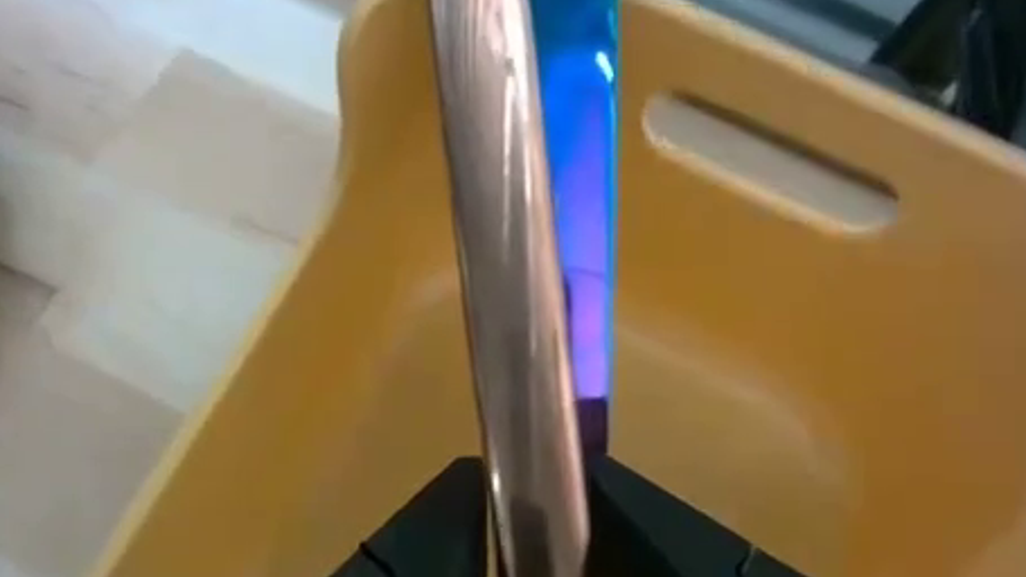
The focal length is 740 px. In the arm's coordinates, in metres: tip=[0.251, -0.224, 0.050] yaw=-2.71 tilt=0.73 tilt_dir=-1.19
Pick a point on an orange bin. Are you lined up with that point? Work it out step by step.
Orange bin: pixel (912, 384)
Where the gripper would land if it went straight down: (551, 496)
Error right in the image ≈ 0.079 m
Error up in the image ≈ 0.030 m
Image right, in the arm's axes = (cos(yaw), sin(yaw)) = (cos(-2.71), sin(-2.71)) = (-0.908, -0.418)
Image up, in the arm's axes = (-sin(yaw), cos(yaw)) = (0.418, -0.908)
Move = error right × image right + error up × image up = 0.079 × (-0.908, -0.418) + 0.030 × (0.418, -0.908) = (-0.059, -0.060) m
Target = tip + move = (0.251, -0.224) + (-0.059, -0.060) = (0.192, -0.284) m
Length of the move = √((-0.059)² + (-0.060)²) = 0.084 m
Lined up (within 0.02 m)? 0.084 ≥ 0.02, so no
